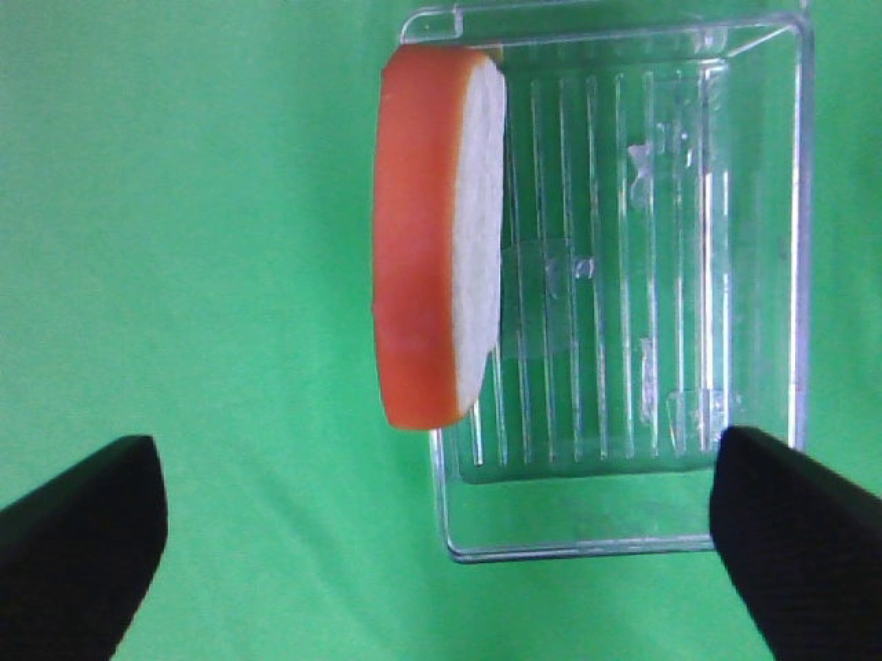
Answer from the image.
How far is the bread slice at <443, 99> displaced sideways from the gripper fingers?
Right by 0.2 cm
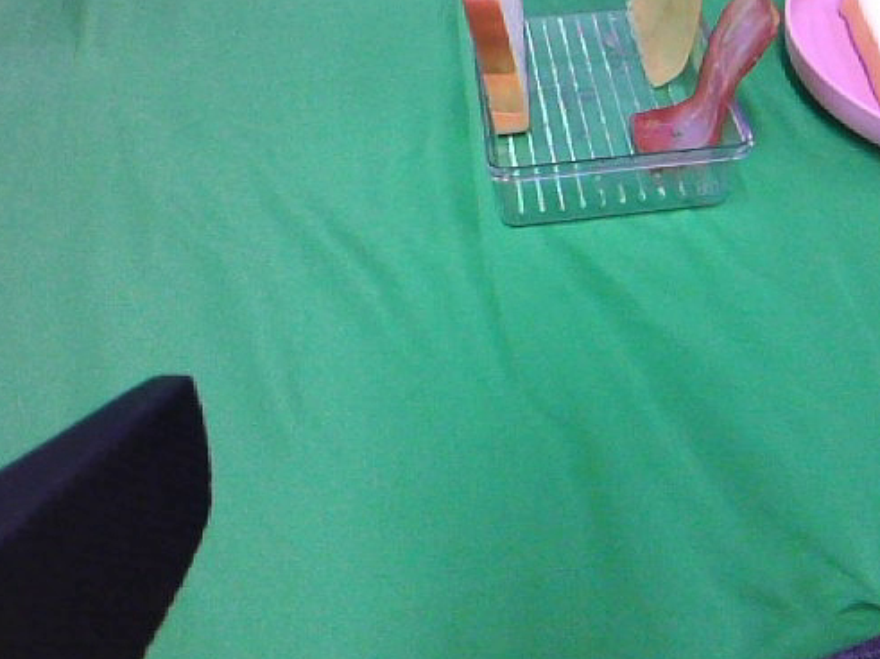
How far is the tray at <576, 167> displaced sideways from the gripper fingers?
Right by 1.3 cm
